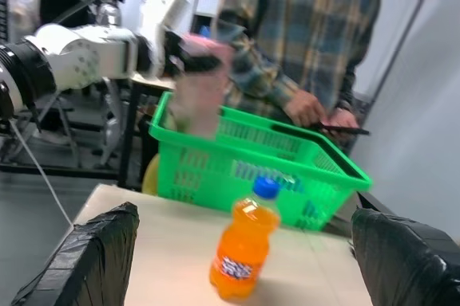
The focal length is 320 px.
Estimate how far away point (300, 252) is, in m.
0.53
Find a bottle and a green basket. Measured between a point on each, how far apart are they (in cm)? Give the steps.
Bottle: at (243, 250), depth ≈ 36.7 cm
Green basket: at (208, 173), depth ≈ 56.2 cm
Offset across the image ≈ 11.0 cm
Depth offset = 56.2 − 36.7 = 19.5 cm
Distance = √(offset across the image² + depth offset²) = √(11.0² + 19.5²) = 22.4 cm
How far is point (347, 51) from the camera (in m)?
0.90
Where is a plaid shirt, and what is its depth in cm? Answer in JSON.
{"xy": [308, 47], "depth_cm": 87.7}
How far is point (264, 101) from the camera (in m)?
0.89
